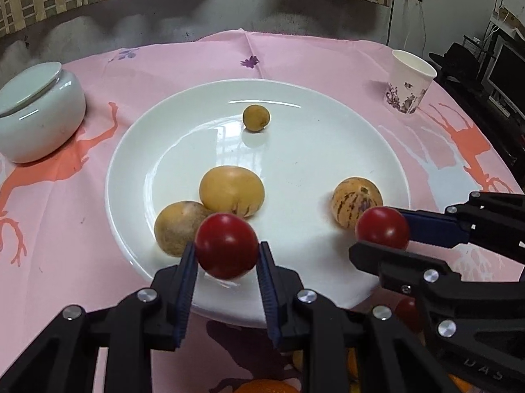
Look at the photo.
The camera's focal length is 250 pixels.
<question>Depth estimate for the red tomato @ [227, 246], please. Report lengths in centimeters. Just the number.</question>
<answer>10.5</answer>
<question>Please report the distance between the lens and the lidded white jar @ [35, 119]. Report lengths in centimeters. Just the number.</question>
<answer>20.7</answer>
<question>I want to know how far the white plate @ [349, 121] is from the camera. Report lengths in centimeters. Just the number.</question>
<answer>24.3</answer>
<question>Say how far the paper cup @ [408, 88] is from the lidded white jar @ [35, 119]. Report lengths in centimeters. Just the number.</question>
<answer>45.4</answer>
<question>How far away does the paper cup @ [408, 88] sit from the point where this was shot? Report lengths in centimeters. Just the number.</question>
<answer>25.5</answer>
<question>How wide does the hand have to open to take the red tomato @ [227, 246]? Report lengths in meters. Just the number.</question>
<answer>0.029</answer>
